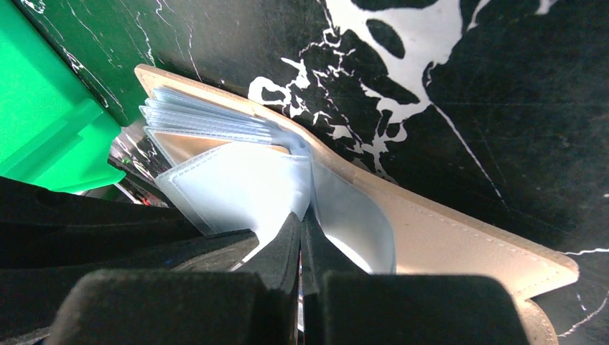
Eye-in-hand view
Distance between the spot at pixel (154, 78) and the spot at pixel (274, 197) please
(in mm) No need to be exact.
68
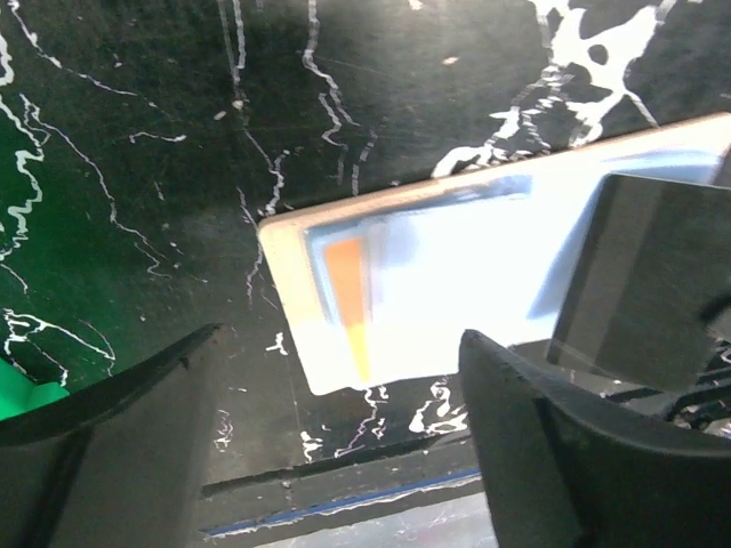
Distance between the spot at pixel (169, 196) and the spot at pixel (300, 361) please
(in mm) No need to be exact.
102
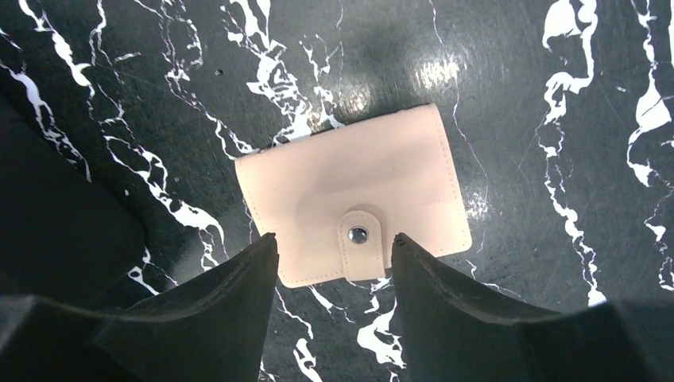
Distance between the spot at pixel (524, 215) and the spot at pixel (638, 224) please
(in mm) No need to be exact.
57
